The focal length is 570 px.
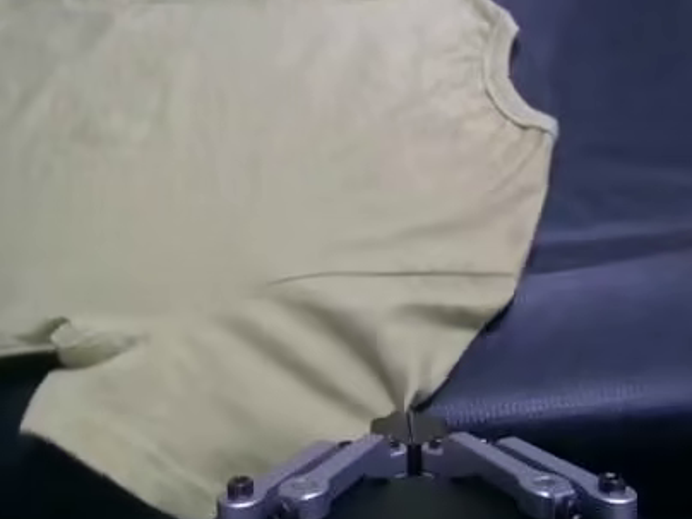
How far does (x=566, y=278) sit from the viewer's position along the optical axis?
0.284 meters

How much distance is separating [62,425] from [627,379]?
0.836 feet

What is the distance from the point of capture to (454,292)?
284mm

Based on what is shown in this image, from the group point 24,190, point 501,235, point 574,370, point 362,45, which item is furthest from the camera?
point 362,45

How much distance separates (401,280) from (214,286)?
101mm

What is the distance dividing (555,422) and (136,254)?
0.805 ft

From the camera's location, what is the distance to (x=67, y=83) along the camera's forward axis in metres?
0.479

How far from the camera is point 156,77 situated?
0.466 metres

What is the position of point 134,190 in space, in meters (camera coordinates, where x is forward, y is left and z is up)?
(0.373, 0.135, 0.043)

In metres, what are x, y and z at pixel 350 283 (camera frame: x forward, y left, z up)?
(0.292, -0.003, -0.013)

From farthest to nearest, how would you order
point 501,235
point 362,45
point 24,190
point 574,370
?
point 362,45 > point 24,190 > point 501,235 > point 574,370

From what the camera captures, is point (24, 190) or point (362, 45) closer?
point (24, 190)

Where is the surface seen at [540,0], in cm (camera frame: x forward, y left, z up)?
(48.4, -16.7, 22.1)

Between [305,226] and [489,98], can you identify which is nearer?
[305,226]

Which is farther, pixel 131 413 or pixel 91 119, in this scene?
pixel 91 119

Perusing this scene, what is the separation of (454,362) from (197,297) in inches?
5.54

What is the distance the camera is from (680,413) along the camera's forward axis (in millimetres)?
230

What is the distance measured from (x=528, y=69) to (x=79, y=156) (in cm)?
32.8

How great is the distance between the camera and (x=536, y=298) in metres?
0.278

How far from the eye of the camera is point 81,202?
37.2 cm

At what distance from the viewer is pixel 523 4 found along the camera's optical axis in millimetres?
485

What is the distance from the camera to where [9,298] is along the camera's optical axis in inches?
12.81

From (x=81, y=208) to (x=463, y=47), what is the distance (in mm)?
304
